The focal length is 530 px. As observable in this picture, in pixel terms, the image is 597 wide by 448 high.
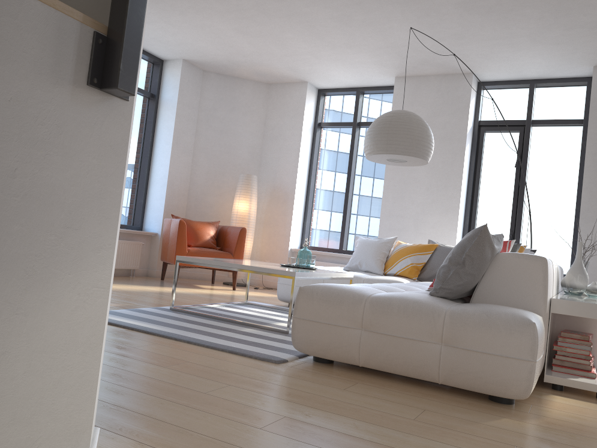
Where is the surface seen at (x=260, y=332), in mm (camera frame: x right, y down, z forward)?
(-261, 741, 3621)

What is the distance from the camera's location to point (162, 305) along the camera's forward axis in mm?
4493

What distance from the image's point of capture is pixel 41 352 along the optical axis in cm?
109

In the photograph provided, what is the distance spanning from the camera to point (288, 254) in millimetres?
7545

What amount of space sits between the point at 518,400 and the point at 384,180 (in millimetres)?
4615

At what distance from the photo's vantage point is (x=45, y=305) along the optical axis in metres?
1.09

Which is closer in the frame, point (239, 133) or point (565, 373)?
point (565, 373)

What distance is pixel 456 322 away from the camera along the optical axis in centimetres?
254

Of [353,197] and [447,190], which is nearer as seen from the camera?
[447,190]

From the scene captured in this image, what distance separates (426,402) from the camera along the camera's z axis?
236cm

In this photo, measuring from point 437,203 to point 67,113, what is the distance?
595 cm

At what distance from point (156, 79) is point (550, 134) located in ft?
17.1

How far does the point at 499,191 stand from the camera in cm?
674

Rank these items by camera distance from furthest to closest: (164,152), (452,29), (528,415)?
(164,152), (452,29), (528,415)

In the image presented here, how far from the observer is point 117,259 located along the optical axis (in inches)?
259

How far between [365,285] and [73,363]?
238cm

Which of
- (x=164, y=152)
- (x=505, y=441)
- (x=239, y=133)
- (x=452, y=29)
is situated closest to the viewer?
(x=505, y=441)

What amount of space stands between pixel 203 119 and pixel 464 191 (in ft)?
12.3

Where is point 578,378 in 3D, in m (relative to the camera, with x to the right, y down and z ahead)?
(1.53, 0.85, 2.91)

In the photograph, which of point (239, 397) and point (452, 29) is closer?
point (239, 397)

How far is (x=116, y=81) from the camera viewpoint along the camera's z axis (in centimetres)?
114

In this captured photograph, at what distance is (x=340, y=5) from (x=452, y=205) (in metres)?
2.77

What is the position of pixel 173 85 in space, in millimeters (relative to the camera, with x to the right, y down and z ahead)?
(-1714, -1899, 7311)
